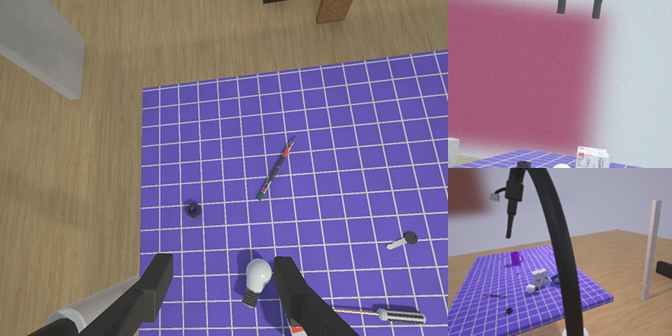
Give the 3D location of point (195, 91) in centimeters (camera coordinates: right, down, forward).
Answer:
(-6.1, -16.5, 52.7)

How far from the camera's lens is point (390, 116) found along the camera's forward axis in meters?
0.46

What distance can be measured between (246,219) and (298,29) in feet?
4.88

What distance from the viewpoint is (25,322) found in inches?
53.18

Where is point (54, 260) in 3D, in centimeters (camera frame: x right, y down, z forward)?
(-96.7, 52.7, 140.5)

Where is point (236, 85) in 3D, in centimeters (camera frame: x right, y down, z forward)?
(2.6, -17.5, 51.8)

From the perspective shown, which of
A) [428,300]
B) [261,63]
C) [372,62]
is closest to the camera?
[428,300]

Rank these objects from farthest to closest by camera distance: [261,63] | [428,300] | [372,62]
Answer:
[261,63]
[372,62]
[428,300]

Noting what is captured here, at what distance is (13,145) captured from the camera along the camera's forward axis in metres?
1.61

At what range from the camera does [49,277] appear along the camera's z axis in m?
1.39

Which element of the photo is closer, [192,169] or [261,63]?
[192,169]

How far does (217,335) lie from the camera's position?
0.42m

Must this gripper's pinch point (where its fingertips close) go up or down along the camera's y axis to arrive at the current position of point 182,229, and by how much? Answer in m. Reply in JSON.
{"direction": "down", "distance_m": 0.058}

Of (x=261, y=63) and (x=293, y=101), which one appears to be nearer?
(x=293, y=101)

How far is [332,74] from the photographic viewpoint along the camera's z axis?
19.50 inches

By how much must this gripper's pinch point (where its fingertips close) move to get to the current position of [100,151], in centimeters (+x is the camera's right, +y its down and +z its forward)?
(-76.3, -16.2, 136.7)

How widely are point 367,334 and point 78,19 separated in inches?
90.37

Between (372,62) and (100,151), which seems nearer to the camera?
(372,62)

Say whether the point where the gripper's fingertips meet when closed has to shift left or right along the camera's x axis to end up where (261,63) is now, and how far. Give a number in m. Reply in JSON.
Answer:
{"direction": "right", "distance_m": 0.230}

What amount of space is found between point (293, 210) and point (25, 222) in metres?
1.70

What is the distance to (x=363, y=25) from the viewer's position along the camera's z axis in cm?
147.0

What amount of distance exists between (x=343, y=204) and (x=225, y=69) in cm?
129.6

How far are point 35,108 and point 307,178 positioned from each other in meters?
1.90

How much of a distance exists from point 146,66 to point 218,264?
1.52 metres

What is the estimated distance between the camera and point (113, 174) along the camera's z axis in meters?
1.47

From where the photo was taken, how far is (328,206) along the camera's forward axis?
44.3cm

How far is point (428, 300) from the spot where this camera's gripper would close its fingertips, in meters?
0.44
